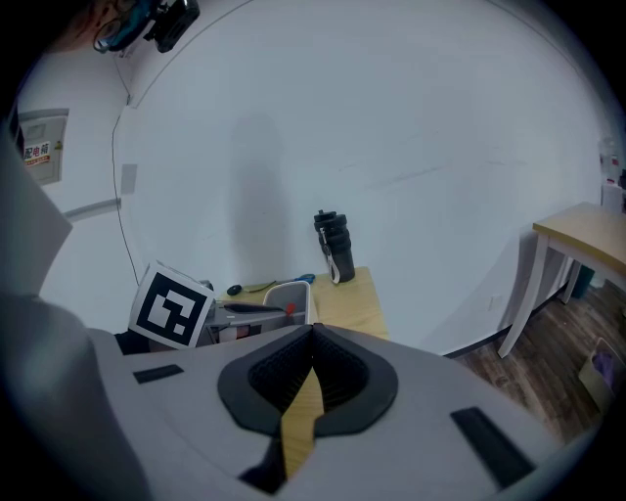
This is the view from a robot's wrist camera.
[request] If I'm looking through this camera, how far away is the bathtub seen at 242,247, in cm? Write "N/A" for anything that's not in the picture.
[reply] N/A
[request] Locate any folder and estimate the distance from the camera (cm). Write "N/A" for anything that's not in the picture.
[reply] N/A
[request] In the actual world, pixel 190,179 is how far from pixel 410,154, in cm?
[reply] 76.5 cm
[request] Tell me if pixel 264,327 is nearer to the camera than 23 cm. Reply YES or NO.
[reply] YES
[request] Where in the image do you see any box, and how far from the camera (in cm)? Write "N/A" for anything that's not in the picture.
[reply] 286,296, 29.9 cm
